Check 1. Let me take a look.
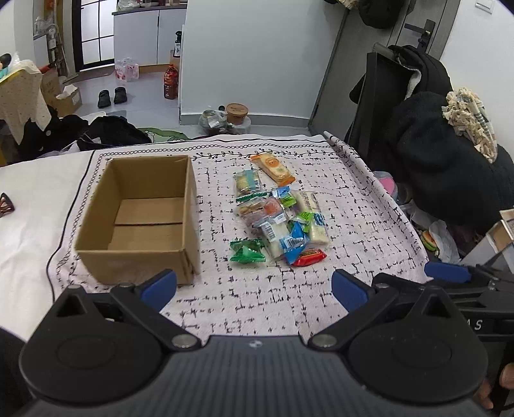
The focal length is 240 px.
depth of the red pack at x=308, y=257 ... 373 millimeters.
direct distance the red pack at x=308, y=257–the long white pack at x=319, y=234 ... 47 millimeters.
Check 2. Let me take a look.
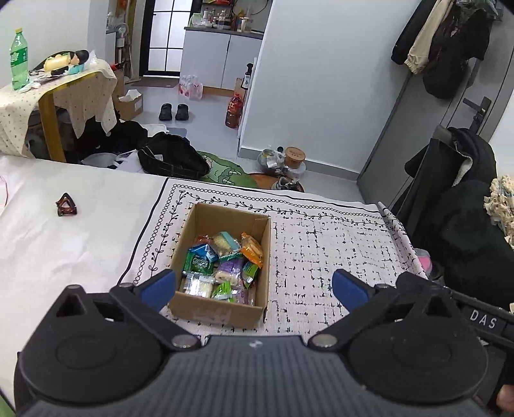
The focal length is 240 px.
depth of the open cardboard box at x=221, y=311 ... 318 millimeters.
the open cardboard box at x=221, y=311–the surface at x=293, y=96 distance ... 1293 millimeters.
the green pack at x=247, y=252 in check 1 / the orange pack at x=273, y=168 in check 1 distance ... 215 millimeters.
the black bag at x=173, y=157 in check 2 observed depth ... 1107 millimeters.
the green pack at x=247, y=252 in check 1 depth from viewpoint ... 349 millimeters.
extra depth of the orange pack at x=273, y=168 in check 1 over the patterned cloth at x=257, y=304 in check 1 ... 170 millimeters.
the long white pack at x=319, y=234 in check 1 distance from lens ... 397 millimeters.
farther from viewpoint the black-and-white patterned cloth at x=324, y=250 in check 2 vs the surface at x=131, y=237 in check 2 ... The black-and-white patterned cloth at x=324, y=250 in check 2.
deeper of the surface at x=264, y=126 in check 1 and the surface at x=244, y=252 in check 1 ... The surface at x=264, y=126 in check 1.
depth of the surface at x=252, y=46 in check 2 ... 1921 millimeters.
